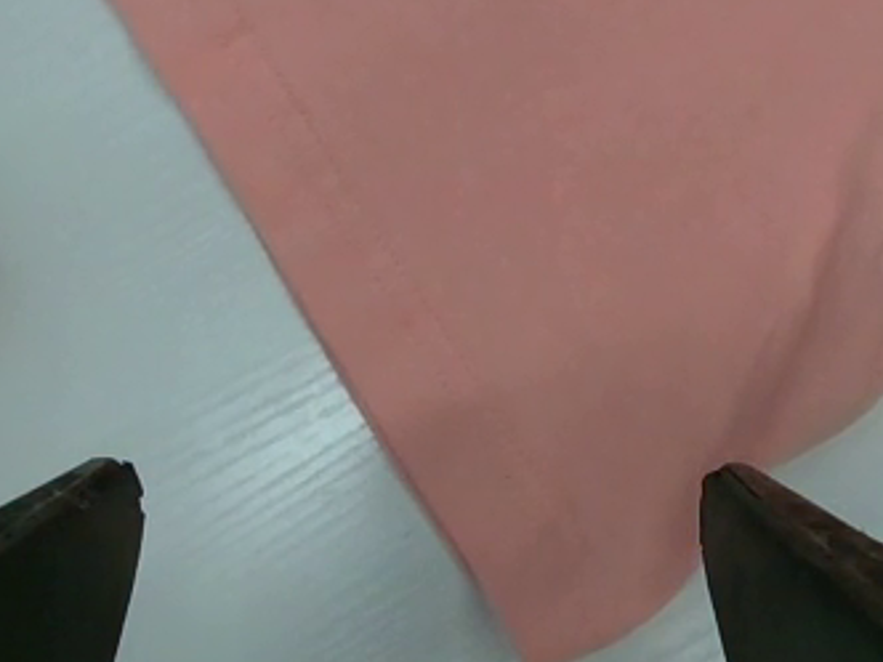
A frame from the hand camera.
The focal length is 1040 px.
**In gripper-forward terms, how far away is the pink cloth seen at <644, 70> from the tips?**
Around 12.0 cm

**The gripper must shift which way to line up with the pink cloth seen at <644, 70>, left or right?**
Right

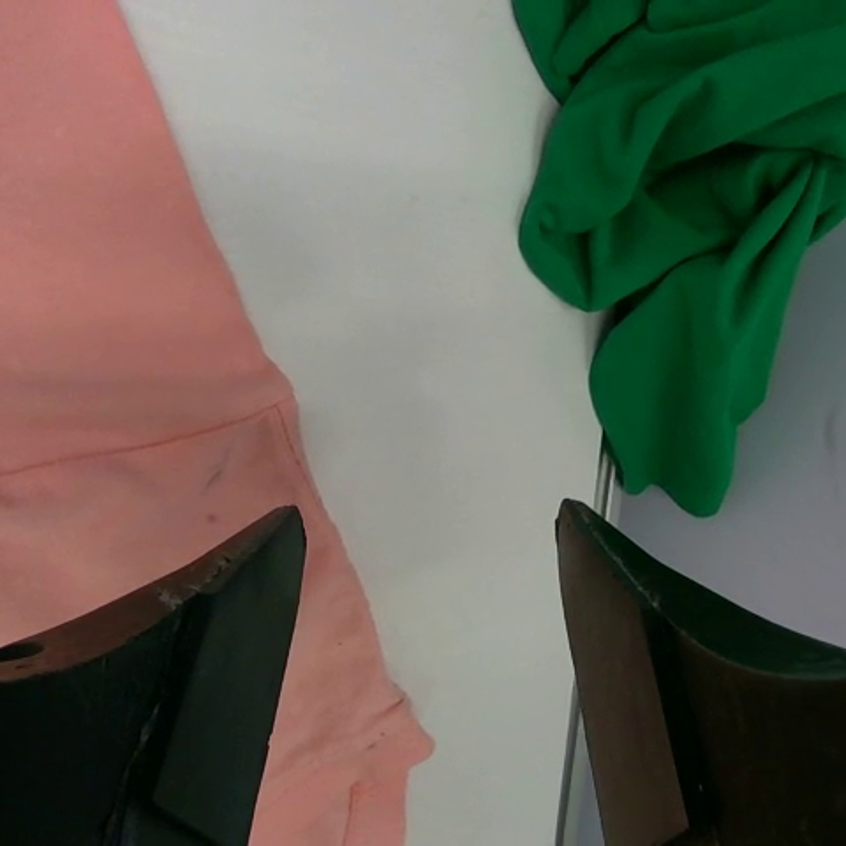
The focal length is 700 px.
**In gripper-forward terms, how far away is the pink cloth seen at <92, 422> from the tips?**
Around 3.1 cm

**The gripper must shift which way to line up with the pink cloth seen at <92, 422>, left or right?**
Left

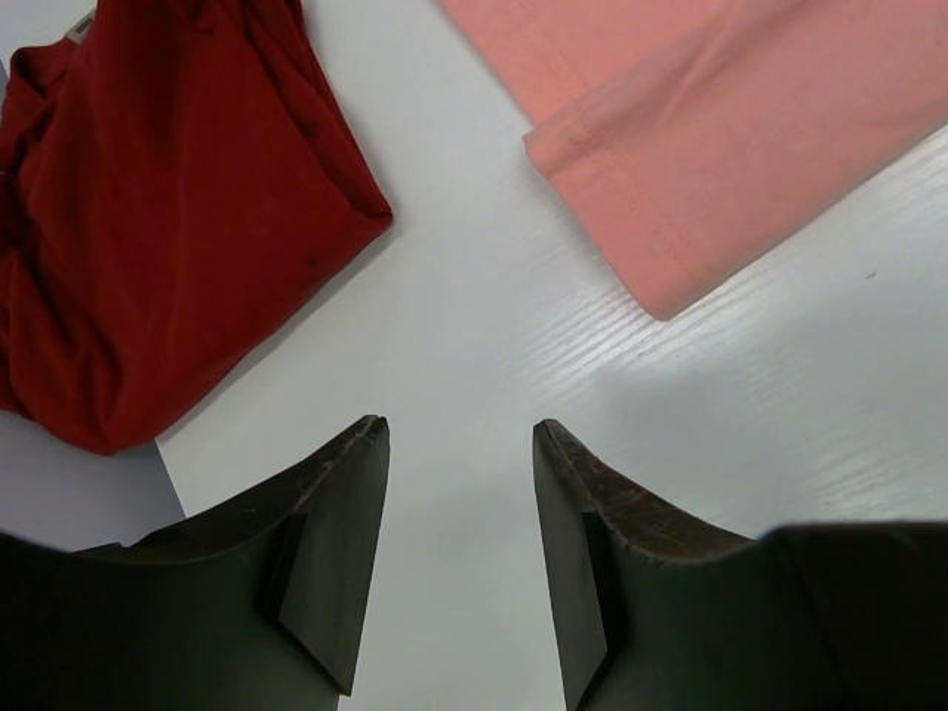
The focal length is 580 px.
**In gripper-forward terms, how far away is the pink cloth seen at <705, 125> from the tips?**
Around 11.2 cm

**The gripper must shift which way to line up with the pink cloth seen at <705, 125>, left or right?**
Right

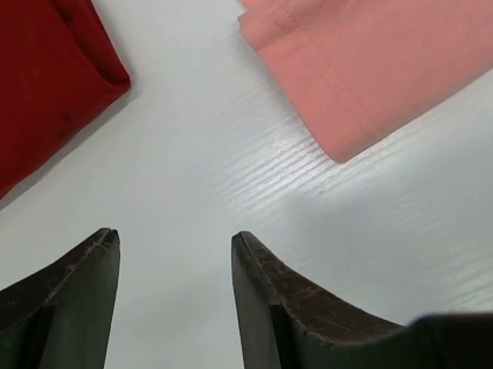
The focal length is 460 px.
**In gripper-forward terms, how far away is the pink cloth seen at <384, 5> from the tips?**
Around 10.9 cm

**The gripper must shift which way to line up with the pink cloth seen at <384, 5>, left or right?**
Right

